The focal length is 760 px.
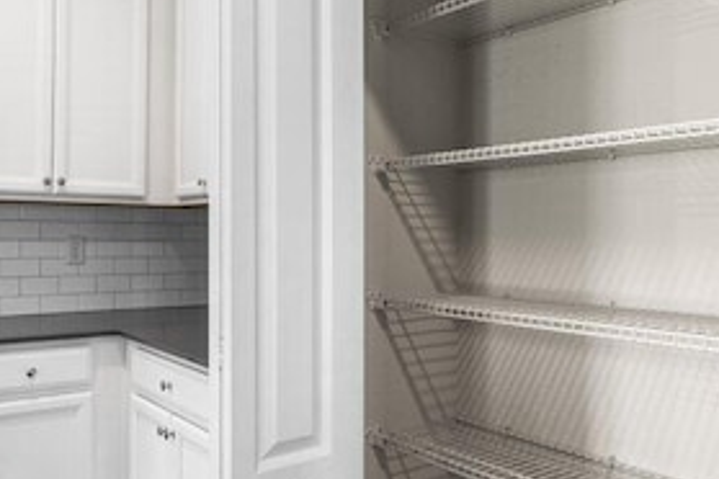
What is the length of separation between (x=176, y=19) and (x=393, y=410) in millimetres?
1929

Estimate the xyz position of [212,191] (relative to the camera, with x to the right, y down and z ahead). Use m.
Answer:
(-0.26, -0.08, 1.33)

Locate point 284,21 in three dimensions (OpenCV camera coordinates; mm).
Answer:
(-135, -388, 1366)

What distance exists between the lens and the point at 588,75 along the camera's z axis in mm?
1906

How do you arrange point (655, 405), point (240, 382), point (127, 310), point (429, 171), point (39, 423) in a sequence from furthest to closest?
point (127, 310) → point (39, 423) → point (429, 171) → point (655, 405) → point (240, 382)

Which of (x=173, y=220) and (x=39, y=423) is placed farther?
(x=173, y=220)

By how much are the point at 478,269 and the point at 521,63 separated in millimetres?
586

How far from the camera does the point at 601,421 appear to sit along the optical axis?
1.88m

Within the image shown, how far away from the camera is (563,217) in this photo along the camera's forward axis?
197 cm

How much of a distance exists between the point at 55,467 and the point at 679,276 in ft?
6.93

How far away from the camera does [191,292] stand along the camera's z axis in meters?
3.51

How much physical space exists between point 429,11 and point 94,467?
1.94 m

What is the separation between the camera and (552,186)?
1995 mm

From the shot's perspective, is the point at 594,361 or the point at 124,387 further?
the point at 124,387

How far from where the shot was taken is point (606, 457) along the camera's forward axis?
186cm

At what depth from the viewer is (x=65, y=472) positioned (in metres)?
2.63

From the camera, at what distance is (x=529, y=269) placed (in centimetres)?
205

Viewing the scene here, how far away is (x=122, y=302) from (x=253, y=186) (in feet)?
7.26

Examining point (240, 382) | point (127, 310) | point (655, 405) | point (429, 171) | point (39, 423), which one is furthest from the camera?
point (127, 310)

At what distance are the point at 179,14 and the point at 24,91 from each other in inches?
27.6

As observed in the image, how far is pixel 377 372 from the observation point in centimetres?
206

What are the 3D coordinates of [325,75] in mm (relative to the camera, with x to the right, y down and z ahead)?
(-64, -305, 1430)

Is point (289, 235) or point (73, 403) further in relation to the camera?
point (73, 403)
